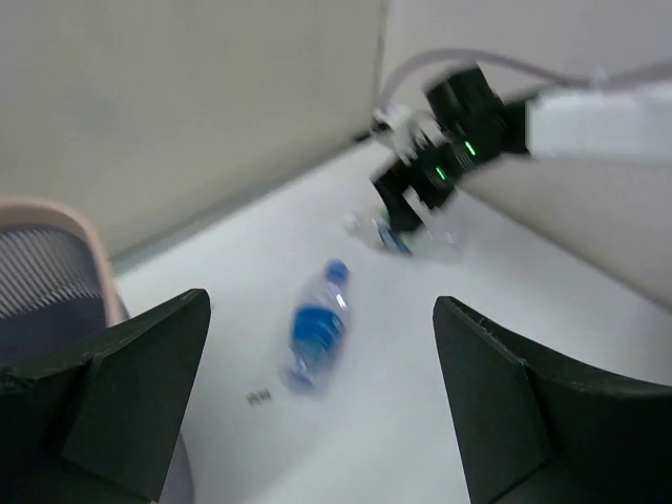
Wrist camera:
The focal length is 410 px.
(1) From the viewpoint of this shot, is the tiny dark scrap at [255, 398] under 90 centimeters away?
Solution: Yep.
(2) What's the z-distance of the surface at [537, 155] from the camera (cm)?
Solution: 41.2 centimeters.
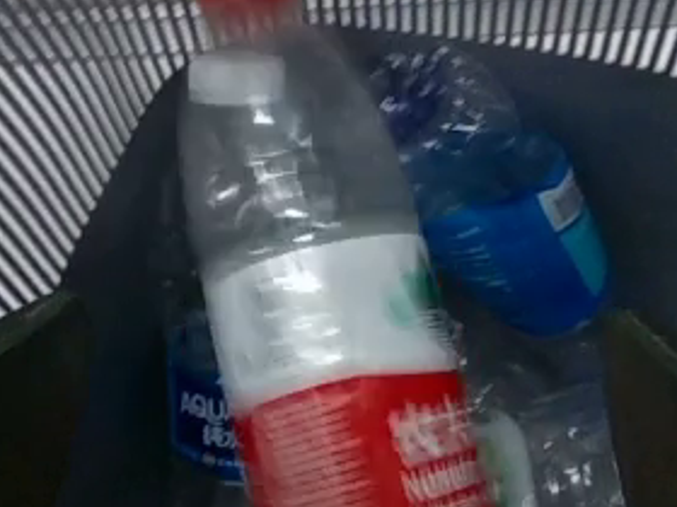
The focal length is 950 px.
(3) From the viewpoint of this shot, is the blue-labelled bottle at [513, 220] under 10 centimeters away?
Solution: Nope.
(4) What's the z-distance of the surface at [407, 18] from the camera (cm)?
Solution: 32.1 centimeters.
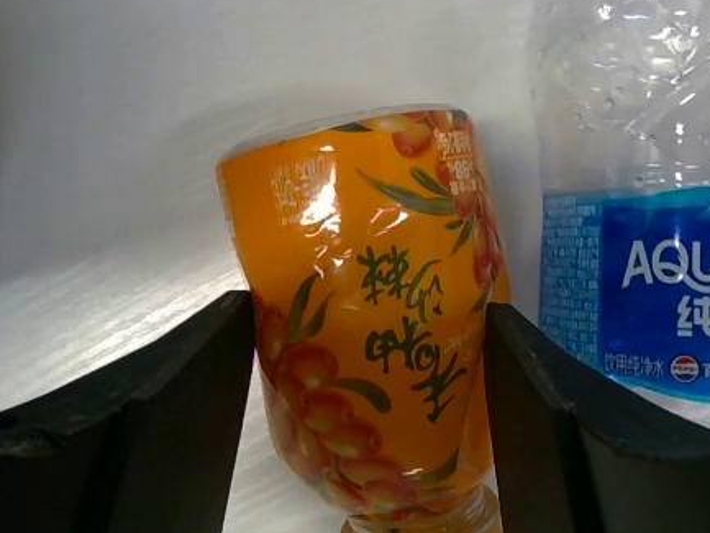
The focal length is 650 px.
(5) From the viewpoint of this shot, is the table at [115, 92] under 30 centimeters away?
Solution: Yep.
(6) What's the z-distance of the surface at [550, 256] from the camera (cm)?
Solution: 14.6 centimeters.
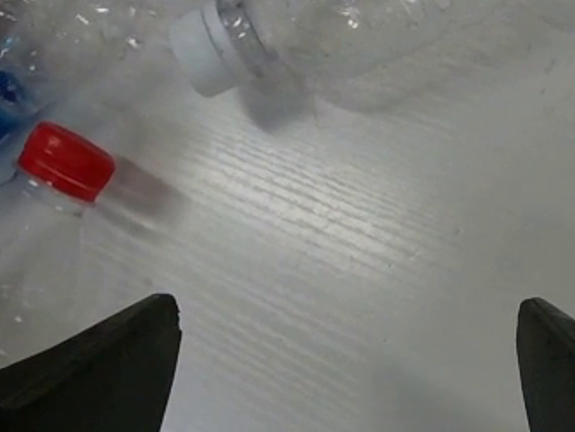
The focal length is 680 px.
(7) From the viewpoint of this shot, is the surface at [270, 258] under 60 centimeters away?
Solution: Yep.
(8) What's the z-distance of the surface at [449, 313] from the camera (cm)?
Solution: 24.1 centimeters.
